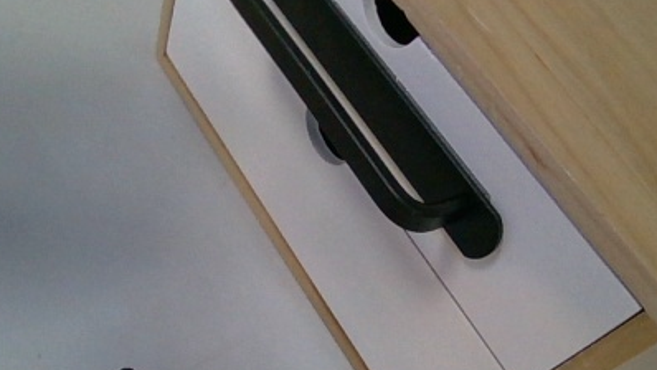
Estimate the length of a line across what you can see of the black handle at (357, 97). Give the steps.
Real span: about 4.0 cm
Opposite edges: (320, 127), (389, 73)
Apparent span = sqrt((389 - 320)^2 + (127 - 73)^2) = 88 px
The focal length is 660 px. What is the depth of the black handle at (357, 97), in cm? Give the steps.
Distance from the camera = focal length * real span / apparent span = 660 * 4.0 / 88 = 30.0 cm
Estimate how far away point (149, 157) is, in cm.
43.7
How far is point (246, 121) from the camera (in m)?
0.410
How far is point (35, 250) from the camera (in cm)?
37.6
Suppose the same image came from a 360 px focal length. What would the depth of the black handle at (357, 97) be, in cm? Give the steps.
Distance from the camera = focal length * real span / apparent span = 360 * 4.0 / 88 = 16.4 cm
